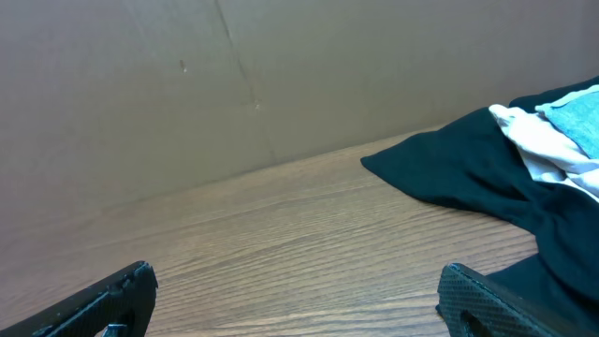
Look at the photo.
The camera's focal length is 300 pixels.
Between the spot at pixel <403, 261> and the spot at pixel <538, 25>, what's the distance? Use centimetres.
51.2
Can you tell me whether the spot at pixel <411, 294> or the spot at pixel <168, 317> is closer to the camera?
spot at pixel <411, 294>
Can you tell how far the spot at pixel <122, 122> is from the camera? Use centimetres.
61.0
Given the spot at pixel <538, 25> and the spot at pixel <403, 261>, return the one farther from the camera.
spot at pixel <538, 25>
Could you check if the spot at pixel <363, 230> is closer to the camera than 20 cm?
No.
